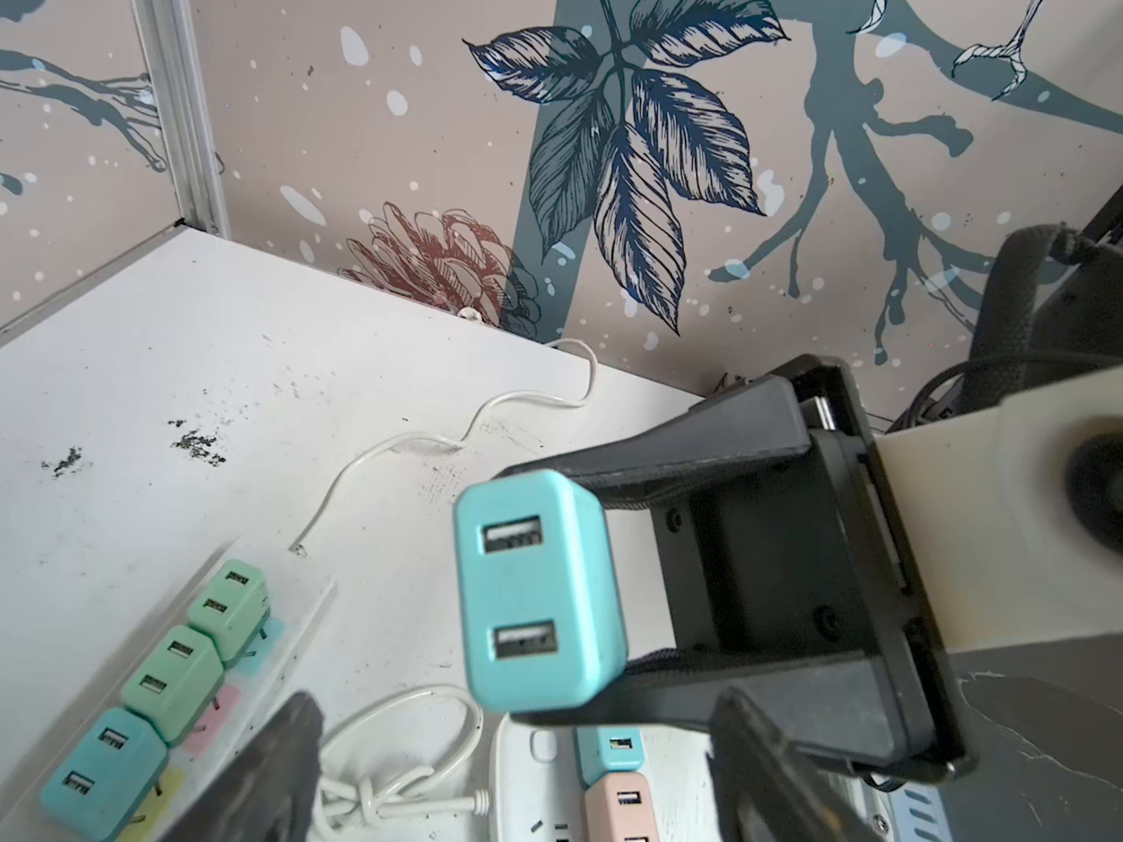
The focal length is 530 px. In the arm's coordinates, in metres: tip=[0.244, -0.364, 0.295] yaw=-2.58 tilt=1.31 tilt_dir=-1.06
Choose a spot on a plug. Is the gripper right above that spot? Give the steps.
Plug: at (535, 594)
Going straight down, the gripper lands at: (504, 726)
Error right in the picture ≈ 0.004 m
Error up in the picture ≈ 0.018 m
Picture right, in the arm's axes = (cos(yaw), sin(yaw)) = (cos(-2.58), sin(-2.58)) = (-0.846, -0.533)
Picture up, in the arm's axes = (-sin(yaw), cos(yaw)) = (0.533, -0.846)
Move = error right * picture right + error up * picture up = 0.004 * (-0.846, -0.533) + 0.018 * (0.533, -0.846) = (0.006, -0.017) m
New position = tip + move = (0.244, -0.364) + (0.006, -0.017) = (0.250, -0.381) m
Distance to move = sqrt(0.006^2 + (-0.017)^2) = 0.018 m
Lined up (within 0.02 m)? 0.018 < 0.02, so yes
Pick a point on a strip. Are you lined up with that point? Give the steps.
Strip: at (310, 594)
Going straight down, the gripper lands at: (504, 726)
Error right in the picture ≈ -0.095 m
Error up in the picture ≈ 0.154 m
Picture right, in the arm's axes = (cos(yaw), sin(yaw)) = (cos(-2.58), sin(-2.58)) = (-0.846, -0.533)
Picture up, in the arm's axes = (-sin(yaw), cos(yaw)) = (0.533, -0.846)
Move = error right * picture right + error up * picture up = -0.095 * (-0.846, -0.533) + 0.154 * (0.533, -0.846) = (0.162, -0.080) m
New position = tip + move = (0.244, -0.364) + (0.162, -0.080) = (0.406, -0.444) m
Distance to move = sqrt(0.162^2 + (-0.080)^2) = 0.181 m
Lined up (within 0.02 m)? 0.181 >= 0.02, so no
